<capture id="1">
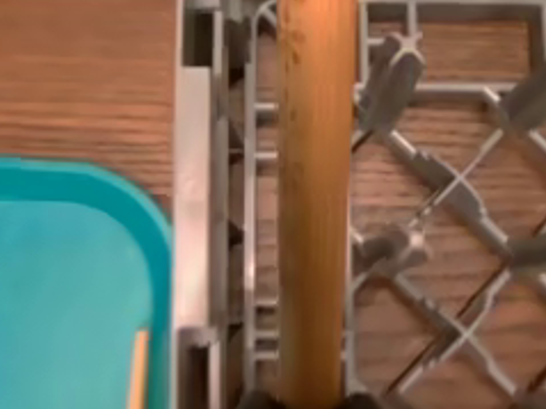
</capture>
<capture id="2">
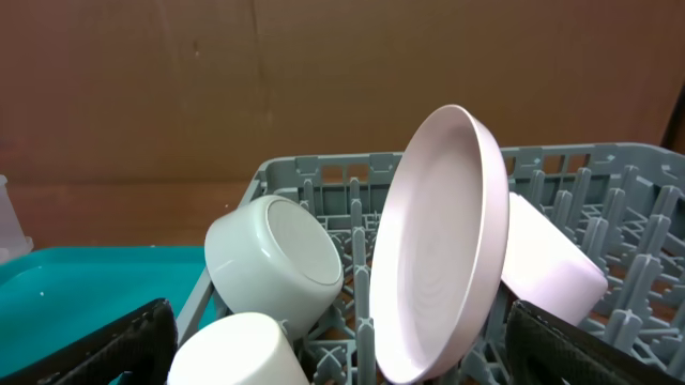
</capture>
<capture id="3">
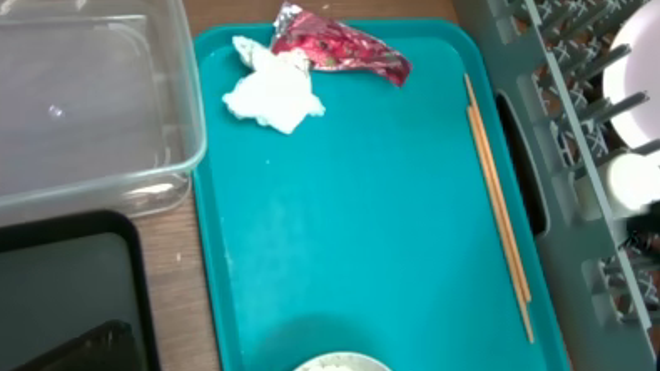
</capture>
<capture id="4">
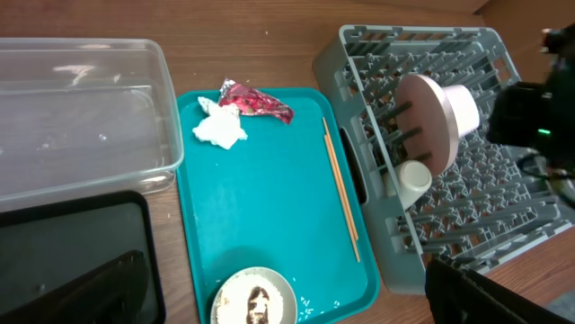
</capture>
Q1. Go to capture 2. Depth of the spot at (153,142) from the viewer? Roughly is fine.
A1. 619 mm

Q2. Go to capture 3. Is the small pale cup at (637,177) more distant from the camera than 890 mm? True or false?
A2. false

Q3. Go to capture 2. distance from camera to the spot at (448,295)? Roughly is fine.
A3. 224 mm

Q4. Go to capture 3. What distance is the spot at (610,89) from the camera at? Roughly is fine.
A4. 542 mm

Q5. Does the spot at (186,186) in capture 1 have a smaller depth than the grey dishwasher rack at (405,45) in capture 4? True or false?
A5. true

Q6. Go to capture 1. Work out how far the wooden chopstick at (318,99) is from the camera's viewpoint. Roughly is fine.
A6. 69 mm

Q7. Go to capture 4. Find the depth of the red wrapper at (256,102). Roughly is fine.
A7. 512 mm

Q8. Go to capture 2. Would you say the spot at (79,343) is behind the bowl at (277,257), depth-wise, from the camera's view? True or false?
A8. false

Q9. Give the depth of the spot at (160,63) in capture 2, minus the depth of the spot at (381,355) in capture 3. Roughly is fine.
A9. 82 mm

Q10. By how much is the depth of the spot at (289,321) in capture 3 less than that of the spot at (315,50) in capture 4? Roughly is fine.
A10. 173 mm

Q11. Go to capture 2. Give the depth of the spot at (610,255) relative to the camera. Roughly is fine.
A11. 371 mm

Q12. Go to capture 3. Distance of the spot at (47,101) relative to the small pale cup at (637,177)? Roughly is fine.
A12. 498 mm

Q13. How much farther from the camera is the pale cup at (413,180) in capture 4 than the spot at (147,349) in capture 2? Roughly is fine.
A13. 395 mm

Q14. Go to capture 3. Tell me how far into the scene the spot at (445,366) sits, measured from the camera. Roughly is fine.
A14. 483 mm

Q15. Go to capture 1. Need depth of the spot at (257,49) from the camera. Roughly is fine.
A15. 269 mm

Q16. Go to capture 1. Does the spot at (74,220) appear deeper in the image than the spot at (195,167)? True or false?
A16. true

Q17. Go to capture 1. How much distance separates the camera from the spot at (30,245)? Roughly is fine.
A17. 283 mm

